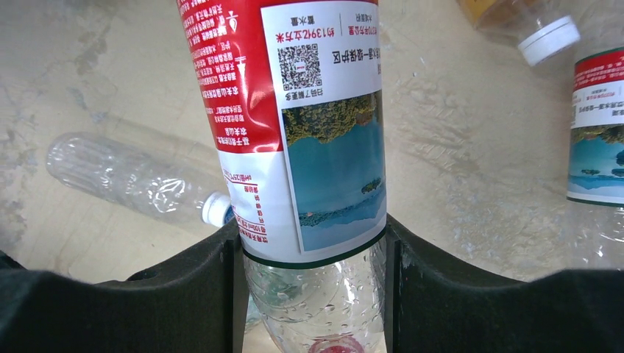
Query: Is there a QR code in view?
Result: Yes, there is.
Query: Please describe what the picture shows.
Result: A black gripper is around a clear plastic bottle with a red and white label, with more plastic bottles lying on a worn, pale surface around it.
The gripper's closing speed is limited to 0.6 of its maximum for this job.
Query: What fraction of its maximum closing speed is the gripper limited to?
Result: It is limited to 0.6 of its maximum closing speed.
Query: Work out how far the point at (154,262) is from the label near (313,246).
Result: 0.339 m
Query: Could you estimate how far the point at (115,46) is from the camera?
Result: 0.364 m
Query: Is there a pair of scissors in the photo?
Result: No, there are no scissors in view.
